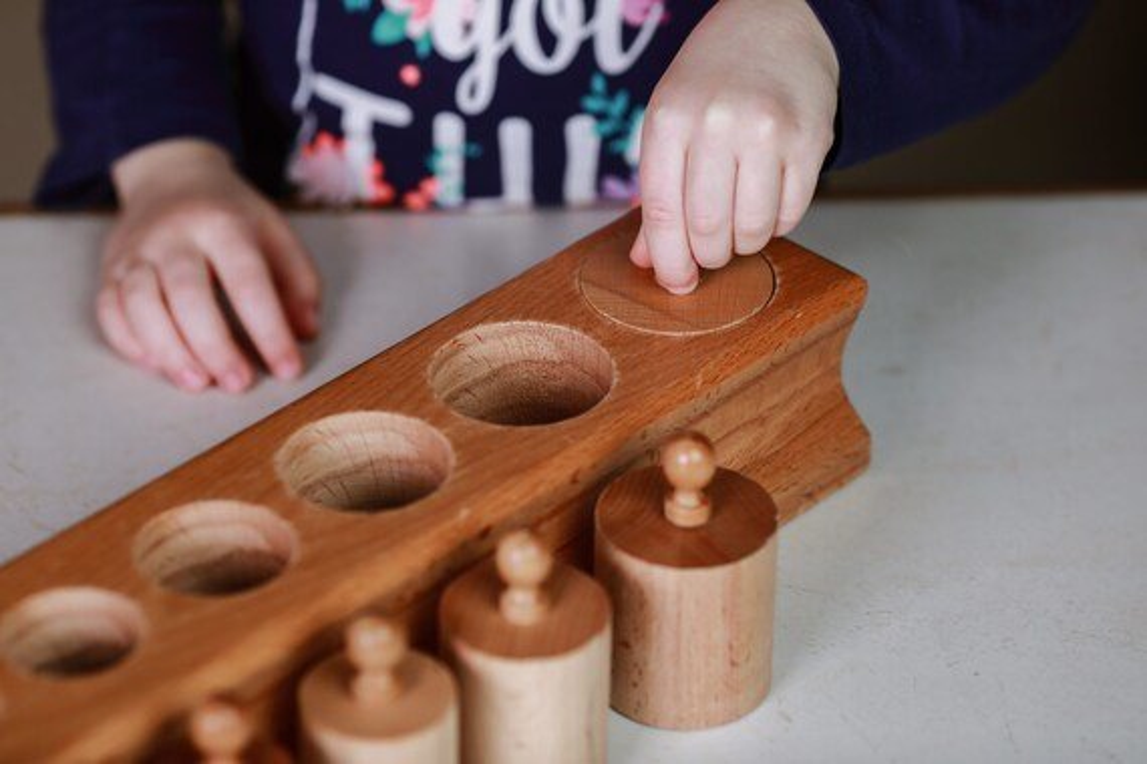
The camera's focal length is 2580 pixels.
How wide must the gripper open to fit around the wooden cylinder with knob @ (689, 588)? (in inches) ~1.7 in.
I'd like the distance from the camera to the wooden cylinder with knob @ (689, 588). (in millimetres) ~629 mm.
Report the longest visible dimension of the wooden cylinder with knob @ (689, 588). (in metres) ~0.073 m.
